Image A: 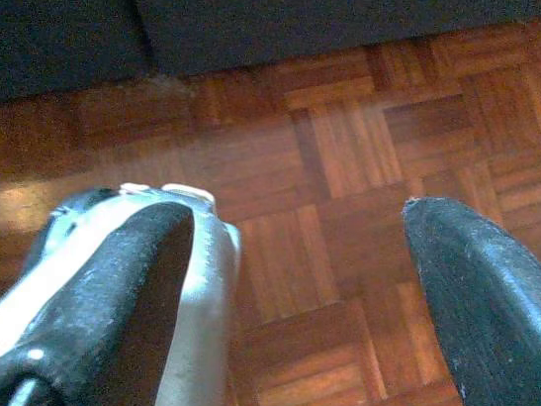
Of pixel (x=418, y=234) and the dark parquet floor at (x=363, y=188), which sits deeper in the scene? dark parquet floor at (x=363, y=188)
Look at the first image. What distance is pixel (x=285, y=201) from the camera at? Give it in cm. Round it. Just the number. 61
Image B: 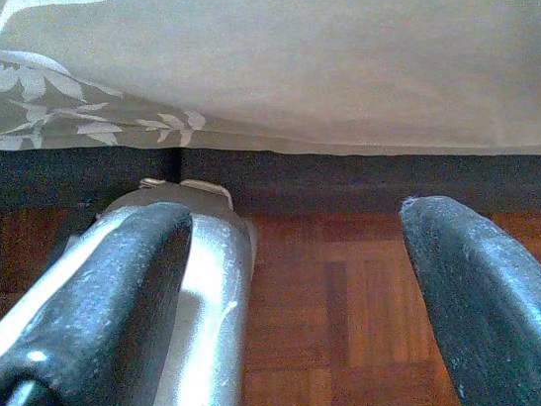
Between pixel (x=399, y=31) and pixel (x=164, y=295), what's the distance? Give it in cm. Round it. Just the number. 14
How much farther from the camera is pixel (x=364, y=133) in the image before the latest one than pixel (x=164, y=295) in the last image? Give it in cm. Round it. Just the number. 56
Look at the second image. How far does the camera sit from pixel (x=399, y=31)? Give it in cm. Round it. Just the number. 16
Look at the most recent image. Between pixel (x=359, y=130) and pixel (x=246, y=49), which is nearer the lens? pixel (x=246, y=49)
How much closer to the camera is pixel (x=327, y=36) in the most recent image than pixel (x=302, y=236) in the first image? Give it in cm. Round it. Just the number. 45
